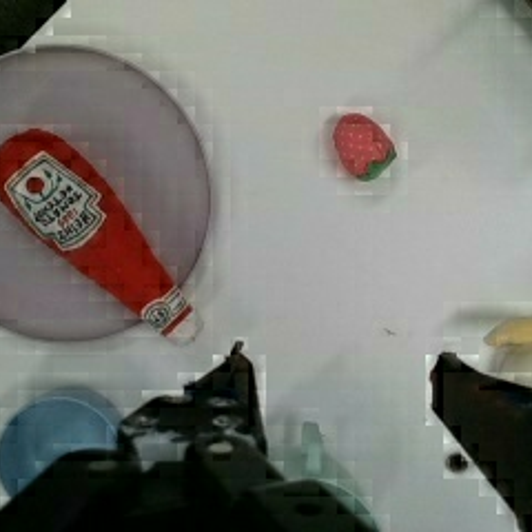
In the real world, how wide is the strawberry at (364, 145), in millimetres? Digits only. 59
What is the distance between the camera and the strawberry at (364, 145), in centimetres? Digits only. 57.8
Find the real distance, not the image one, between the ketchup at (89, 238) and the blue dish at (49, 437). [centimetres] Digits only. 16.5
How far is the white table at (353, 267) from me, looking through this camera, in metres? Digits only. 0.594
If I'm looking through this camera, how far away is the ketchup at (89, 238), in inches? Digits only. 20.7
